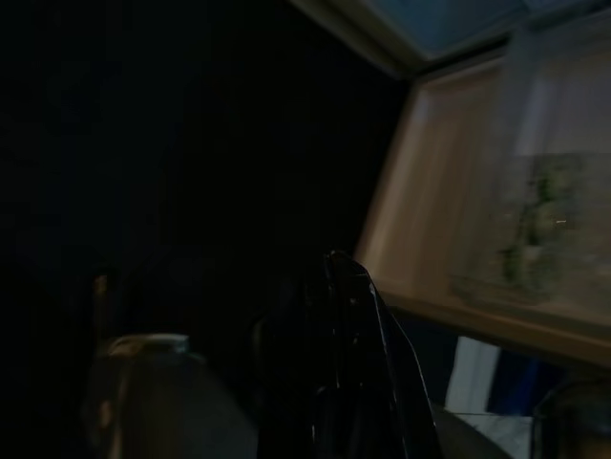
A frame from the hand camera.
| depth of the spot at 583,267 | 12.9 in |
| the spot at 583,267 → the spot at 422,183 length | 11.1 in |
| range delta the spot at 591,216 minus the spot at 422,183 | -9.8 in |
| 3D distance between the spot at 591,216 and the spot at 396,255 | 10.9 in |
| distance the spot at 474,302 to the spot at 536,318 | 2.5 in |
